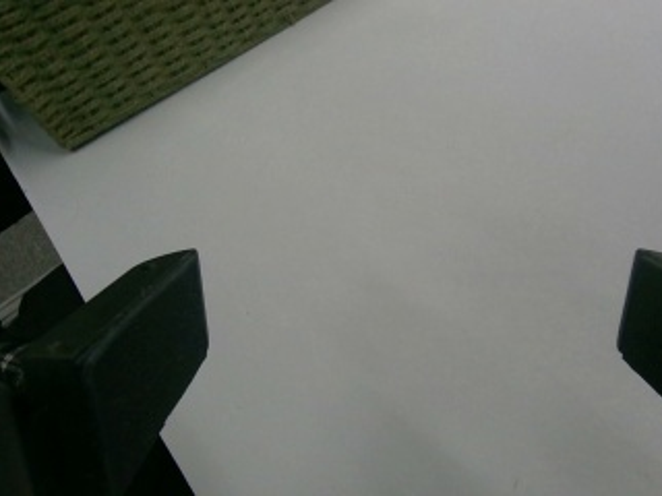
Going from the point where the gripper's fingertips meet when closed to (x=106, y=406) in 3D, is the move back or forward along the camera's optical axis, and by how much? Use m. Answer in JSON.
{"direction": "back", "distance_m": 0.047}

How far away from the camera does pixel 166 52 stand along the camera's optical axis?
395 millimetres

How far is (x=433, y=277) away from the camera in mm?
233

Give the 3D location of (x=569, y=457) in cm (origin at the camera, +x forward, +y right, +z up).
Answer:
(16.7, 9.3, -8.2)

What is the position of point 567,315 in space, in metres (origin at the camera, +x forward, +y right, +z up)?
(0.201, 0.111, -0.032)

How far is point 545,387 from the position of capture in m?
0.18

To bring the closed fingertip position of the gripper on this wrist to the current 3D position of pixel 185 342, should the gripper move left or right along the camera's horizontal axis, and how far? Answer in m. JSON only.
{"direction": "left", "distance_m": 0.046}

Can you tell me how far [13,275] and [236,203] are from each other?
1.26m

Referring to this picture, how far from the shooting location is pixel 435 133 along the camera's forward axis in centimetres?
30.2

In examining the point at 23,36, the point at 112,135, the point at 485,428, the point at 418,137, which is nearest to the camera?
the point at 485,428

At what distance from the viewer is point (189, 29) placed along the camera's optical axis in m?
0.40

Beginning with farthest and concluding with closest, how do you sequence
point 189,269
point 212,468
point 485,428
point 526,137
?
1. point 526,137
2. point 212,468
3. point 485,428
4. point 189,269

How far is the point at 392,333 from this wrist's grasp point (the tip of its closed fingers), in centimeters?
11.5

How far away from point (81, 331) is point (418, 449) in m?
0.16

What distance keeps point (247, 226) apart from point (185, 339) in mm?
209

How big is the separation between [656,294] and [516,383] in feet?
0.39

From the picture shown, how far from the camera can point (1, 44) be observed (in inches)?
13.06

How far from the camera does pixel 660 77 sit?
0.28 m

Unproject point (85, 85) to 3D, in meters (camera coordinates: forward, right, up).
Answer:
(0.373, -0.194, 0.129)

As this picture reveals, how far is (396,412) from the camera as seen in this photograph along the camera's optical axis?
0.644ft

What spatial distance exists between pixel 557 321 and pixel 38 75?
392 millimetres

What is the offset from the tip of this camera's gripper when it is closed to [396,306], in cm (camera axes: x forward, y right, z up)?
(11.7, 1.5, -2.2)

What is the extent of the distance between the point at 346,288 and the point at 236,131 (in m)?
0.18

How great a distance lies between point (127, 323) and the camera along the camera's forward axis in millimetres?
70

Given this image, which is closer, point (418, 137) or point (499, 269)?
point (499, 269)

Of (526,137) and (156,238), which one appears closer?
(526,137)

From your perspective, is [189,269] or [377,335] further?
[377,335]
